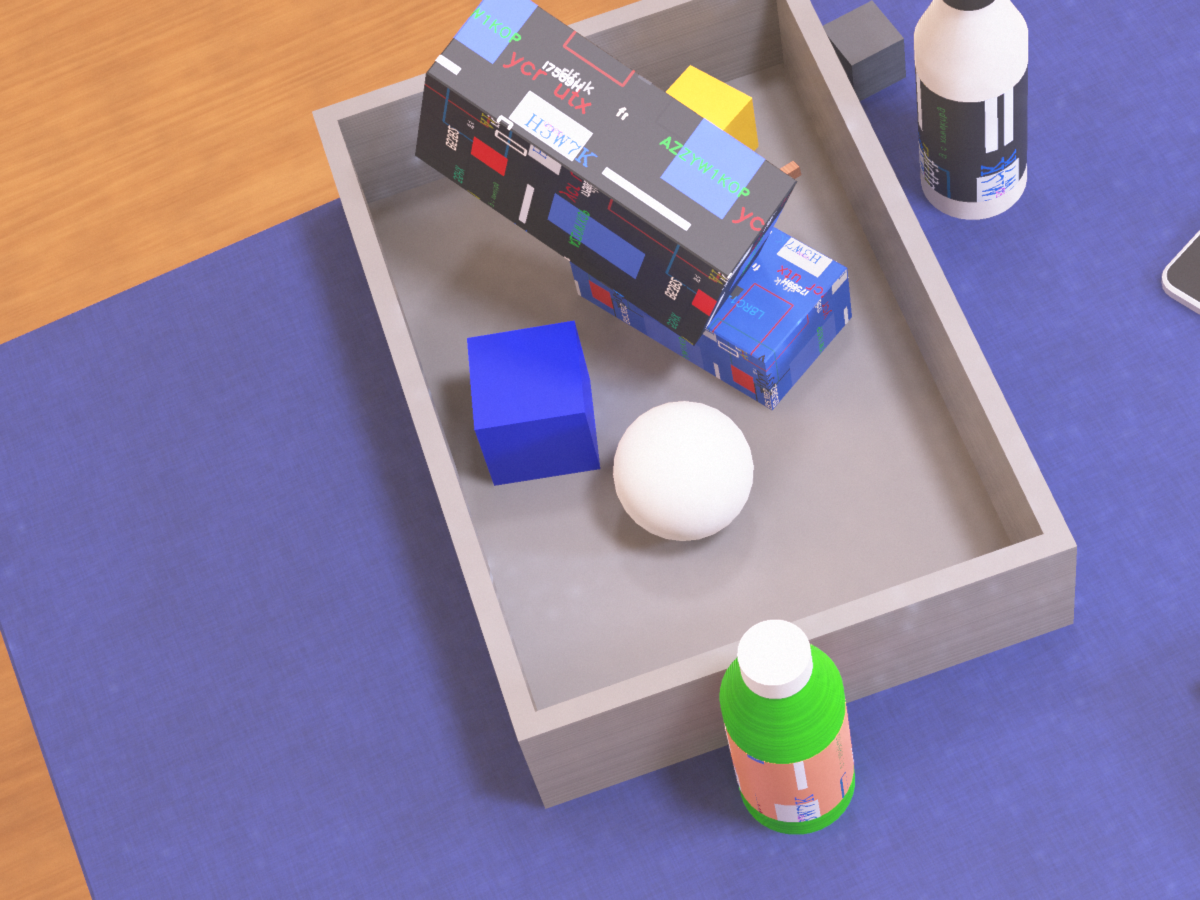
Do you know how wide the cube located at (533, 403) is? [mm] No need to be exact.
58 mm
